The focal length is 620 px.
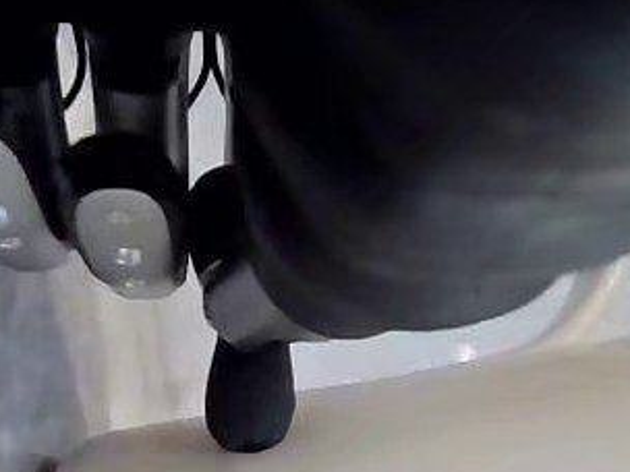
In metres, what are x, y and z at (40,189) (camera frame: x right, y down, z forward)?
(-0.041, -0.007, 0.091)

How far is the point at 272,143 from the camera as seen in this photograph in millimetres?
75

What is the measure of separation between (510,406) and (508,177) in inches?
2.65

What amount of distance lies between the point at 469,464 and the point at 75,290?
0.094 m

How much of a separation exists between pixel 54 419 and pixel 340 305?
75 mm

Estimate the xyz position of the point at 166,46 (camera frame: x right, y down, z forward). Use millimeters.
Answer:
(-23, -28, 97)

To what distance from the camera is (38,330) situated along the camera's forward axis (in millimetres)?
120

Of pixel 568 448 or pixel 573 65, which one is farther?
pixel 568 448

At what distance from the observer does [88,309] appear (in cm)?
15.2

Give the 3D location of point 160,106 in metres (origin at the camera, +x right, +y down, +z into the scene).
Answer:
(-0.025, -0.020, 0.101)

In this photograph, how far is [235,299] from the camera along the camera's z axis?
3.62 inches

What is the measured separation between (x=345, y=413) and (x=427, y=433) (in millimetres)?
16

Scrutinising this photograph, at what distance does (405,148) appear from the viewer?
0.070 metres

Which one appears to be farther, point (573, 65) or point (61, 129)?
point (61, 129)

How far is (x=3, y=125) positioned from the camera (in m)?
0.082

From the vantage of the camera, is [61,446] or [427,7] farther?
[61,446]

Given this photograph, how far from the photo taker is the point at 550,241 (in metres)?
0.086

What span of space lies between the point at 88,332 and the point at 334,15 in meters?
0.112

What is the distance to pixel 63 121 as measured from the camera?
0.096 meters

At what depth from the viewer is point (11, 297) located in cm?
10.7

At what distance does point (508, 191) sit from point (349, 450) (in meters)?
0.060

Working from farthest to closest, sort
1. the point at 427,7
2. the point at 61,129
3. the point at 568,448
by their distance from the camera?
1. the point at 568,448
2. the point at 61,129
3. the point at 427,7

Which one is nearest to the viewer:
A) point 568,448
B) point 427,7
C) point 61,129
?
point 427,7
